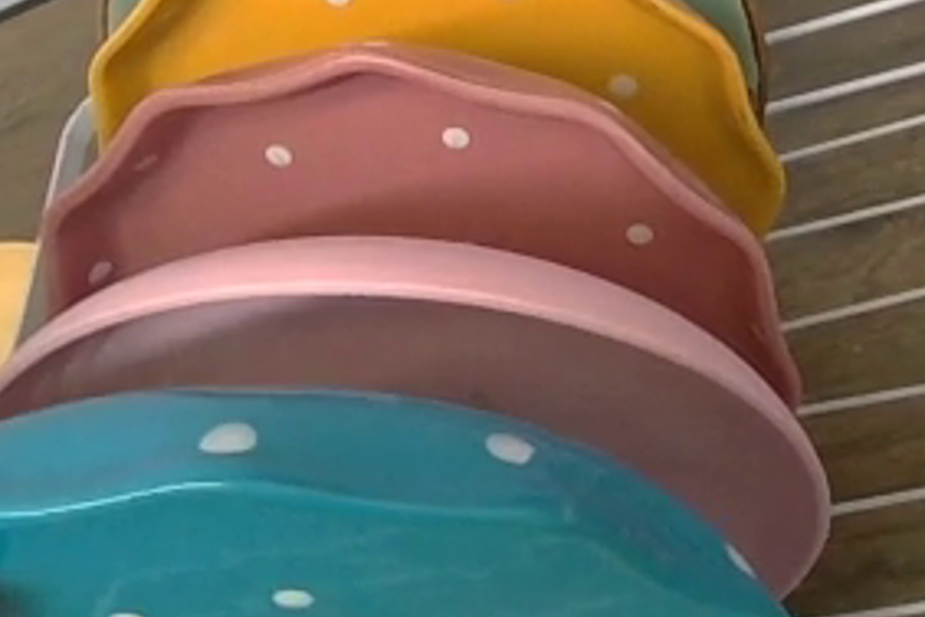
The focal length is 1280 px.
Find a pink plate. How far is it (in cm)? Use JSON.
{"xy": [539, 342], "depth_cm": 24.4}
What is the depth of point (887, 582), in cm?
35.7
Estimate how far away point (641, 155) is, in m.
0.283
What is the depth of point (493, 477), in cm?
19.5
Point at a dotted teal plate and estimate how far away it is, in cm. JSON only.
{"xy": [290, 612], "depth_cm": 22.1}
